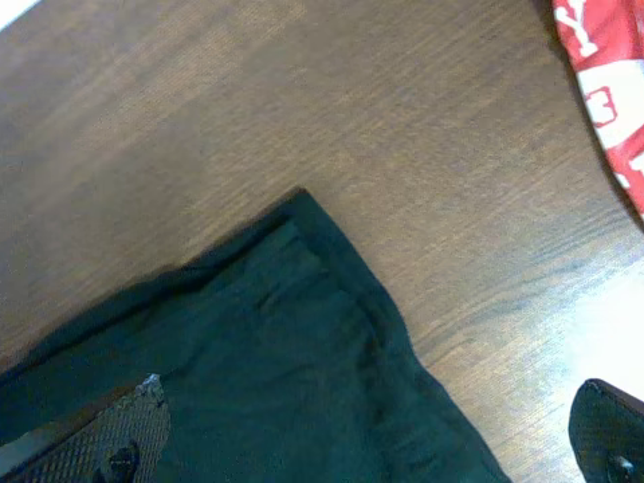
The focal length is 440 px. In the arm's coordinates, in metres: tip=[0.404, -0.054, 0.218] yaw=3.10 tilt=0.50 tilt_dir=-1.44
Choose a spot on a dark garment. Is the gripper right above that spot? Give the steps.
Dark garment: pixel (266, 330)
Where the gripper would land: (396, 306)
Offset right in the picture ≈ -0.098 m
Offset up in the picture ≈ -0.019 m
Picture right, in the arm's axes = (cos(yaw), sin(yaw)) = (cos(3.10), sin(3.10)) = (-0.999, 0.042)
Picture up, in the arm's axes = (-sin(yaw), cos(yaw)) = (-0.042, -0.999)
Move = offset right × picture right + offset up × picture up = -0.098 × (-0.999, 0.042) + (-0.019) × (-0.042, -0.999) = (0.099, 0.015) m
Target = tip + move = (0.404, -0.054) + (0.099, 0.015) = (0.503, -0.039) m
Distance to move = √(0.099² + 0.015²) = 0.100 m
Lined up (within 0.02 m)? 0.100 ≥ 0.02, so no
